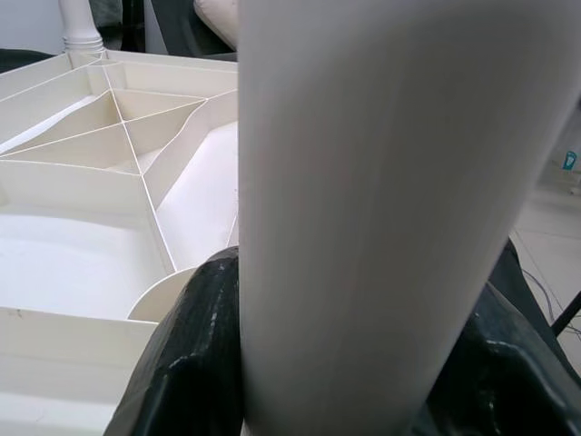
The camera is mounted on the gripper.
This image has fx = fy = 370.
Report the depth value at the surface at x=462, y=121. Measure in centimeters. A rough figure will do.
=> 5 centimeters.
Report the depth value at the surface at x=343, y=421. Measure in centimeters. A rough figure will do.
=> 7 centimeters.
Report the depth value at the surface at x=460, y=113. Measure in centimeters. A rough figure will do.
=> 5 centimeters.
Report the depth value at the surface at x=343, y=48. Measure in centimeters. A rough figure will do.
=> 5 centimeters.
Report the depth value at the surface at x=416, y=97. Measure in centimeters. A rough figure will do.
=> 5 centimeters.
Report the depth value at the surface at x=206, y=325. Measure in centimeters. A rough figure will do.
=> 6 centimeters.
